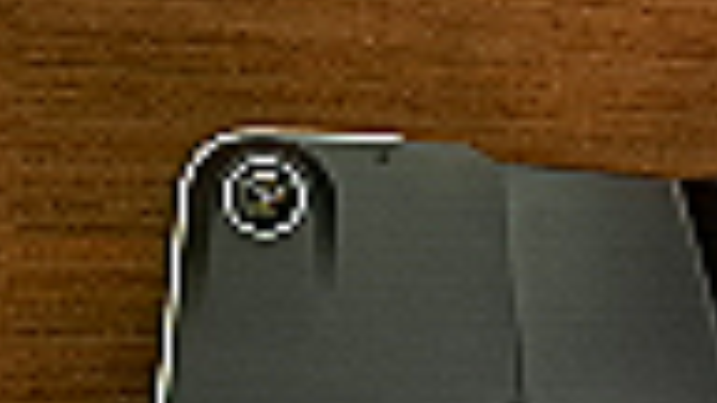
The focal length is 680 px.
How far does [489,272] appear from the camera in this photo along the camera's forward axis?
1.520 feet

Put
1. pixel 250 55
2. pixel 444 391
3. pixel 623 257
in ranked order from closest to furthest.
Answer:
pixel 444 391
pixel 623 257
pixel 250 55

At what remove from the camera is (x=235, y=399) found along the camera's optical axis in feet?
1.36

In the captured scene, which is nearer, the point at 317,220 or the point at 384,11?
the point at 317,220

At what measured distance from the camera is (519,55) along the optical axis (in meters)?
0.84

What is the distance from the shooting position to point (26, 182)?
631 mm

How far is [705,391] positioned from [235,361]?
1.131 feet

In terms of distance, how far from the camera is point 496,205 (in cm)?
48.3

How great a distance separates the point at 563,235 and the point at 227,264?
252mm

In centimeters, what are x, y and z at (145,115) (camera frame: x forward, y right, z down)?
(70.4, -21.0, -8.4)

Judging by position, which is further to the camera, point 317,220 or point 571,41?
point 571,41

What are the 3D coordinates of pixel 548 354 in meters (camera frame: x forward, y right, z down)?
(0.473, 0.137, 0.110)

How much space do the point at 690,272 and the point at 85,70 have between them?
0.63m

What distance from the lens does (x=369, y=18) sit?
81.7 cm

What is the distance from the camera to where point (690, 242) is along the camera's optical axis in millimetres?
528

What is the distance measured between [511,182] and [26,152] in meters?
0.46

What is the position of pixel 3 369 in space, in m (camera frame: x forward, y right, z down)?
(0.508, -0.258, 0.124)

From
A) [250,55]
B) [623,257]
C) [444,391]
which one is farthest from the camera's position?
[250,55]

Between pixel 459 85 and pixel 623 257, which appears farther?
pixel 459 85

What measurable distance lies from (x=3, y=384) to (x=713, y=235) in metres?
0.55

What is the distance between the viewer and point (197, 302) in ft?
1.43

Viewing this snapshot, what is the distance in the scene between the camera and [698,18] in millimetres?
862

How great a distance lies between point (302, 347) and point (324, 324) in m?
0.02
